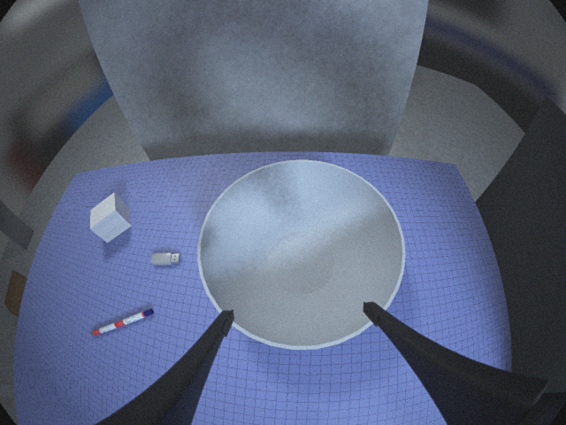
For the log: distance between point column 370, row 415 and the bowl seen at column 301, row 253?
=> 21.0 cm.
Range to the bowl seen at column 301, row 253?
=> 24.6 cm.
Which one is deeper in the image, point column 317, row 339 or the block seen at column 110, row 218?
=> The block seen at column 110, row 218.
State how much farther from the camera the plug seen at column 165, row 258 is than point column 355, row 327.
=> 9.5 cm.
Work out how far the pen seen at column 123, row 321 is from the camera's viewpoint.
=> 19.4 cm.
